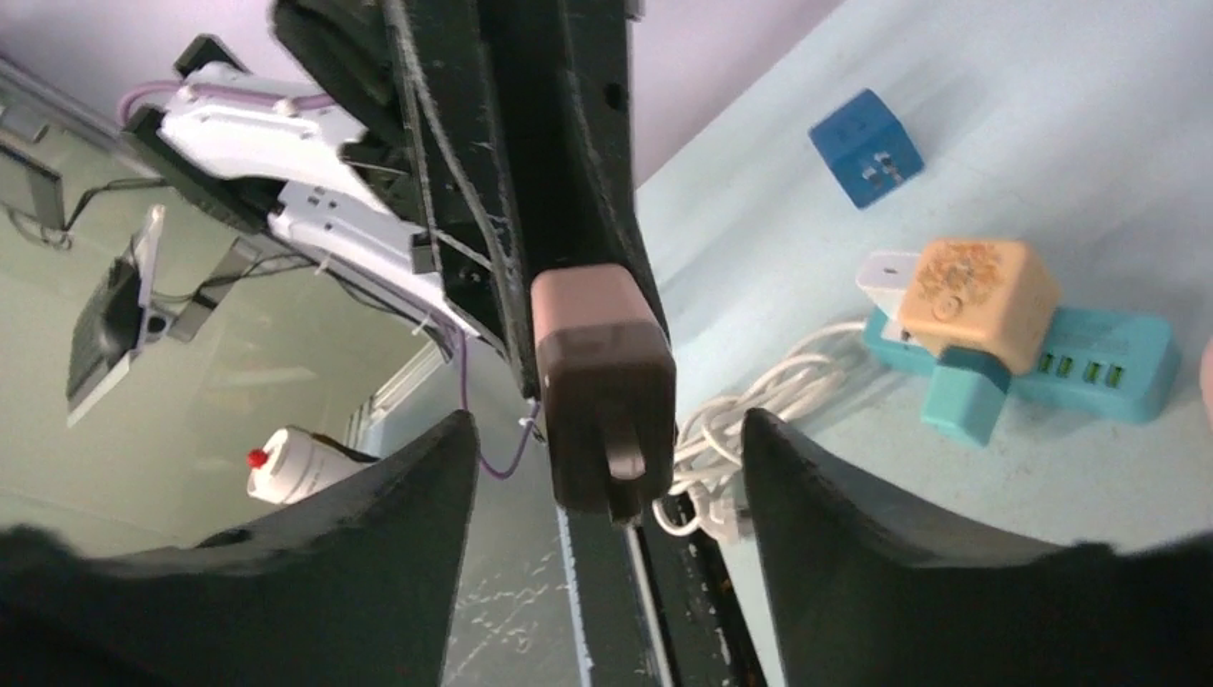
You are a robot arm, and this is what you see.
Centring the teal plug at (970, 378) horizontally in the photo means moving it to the left.
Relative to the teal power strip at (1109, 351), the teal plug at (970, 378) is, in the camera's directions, 7.1cm left, 1.4cm down and 0.3cm forward.
